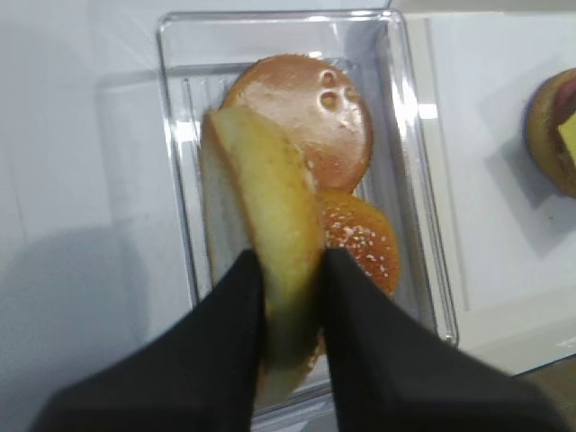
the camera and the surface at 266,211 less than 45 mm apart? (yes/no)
No.

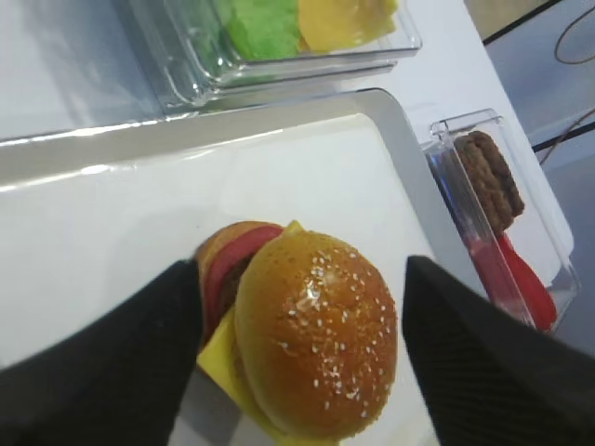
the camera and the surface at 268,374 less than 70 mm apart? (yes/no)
No.

